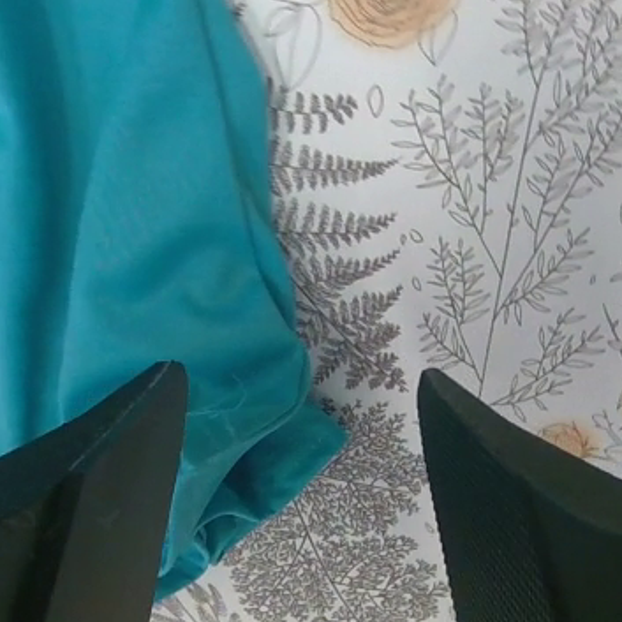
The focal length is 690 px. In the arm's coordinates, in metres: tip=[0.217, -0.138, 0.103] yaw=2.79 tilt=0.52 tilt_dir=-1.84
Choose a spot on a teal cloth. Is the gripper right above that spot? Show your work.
Teal cloth: pixel (13, 175)
Where the gripper would land: (313, 254)
Offset right in the picture: about -0.091 m
Offset up in the picture: about 0.030 m
Picture right, in the arm's axes = (cos(yaw), sin(yaw)) = (cos(2.79), sin(2.79)) = (-0.939, 0.344)
Picture up, in the arm's axes = (-sin(yaw), cos(yaw)) = (-0.344, -0.939)
Move = offset right * picture right + offset up * picture up = -0.091 * (-0.939, 0.344) + 0.030 * (-0.344, -0.939) = (0.075, -0.059) m
Goal = tip + move = (0.217, -0.138) + (0.075, -0.059) = (0.292, -0.197) m
Length of the move = sqrt(0.075^2 + (-0.059)^2) = 0.095 m
Lined up (within 0.02 m)? 0.095 >= 0.02, so no
